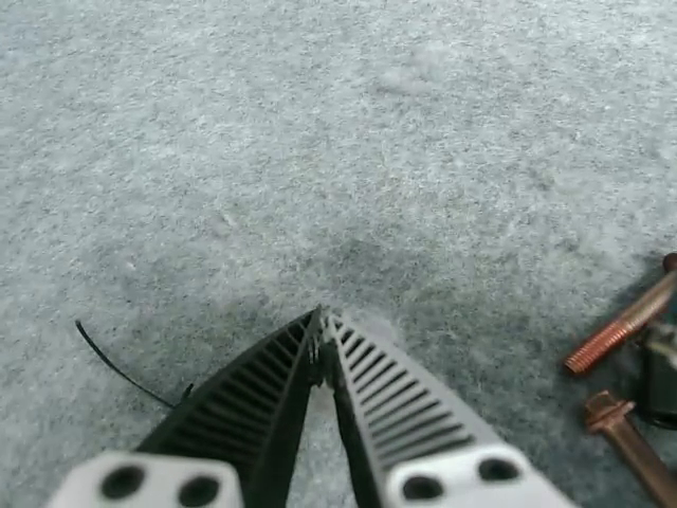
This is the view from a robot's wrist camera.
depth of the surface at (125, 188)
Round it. 0.26 m.
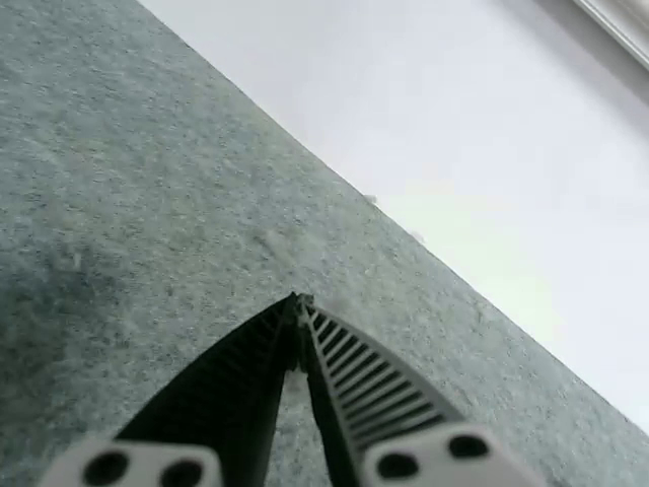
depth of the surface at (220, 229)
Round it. 0.30 m.
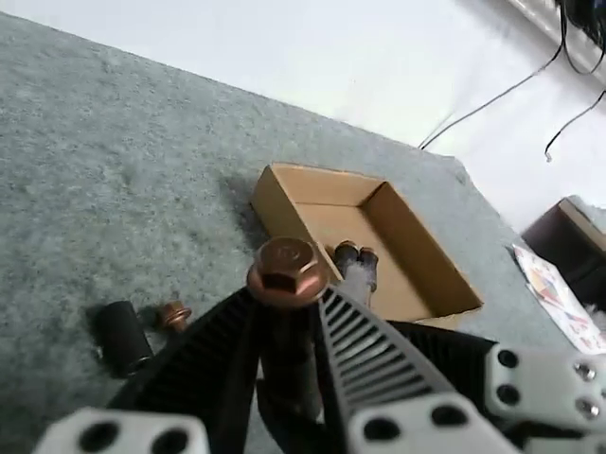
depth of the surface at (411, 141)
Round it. 0.68 m.
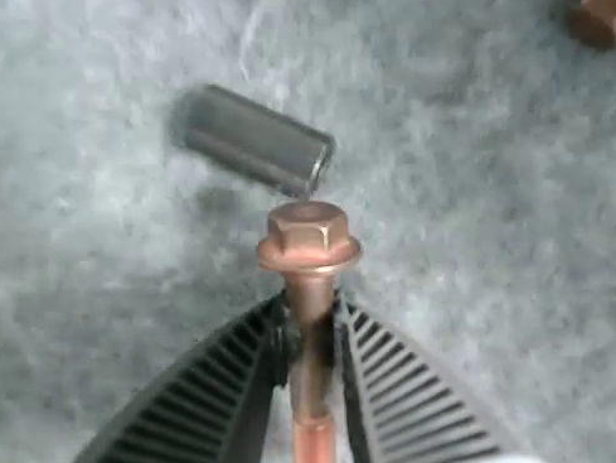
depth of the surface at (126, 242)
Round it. 0.15 m.
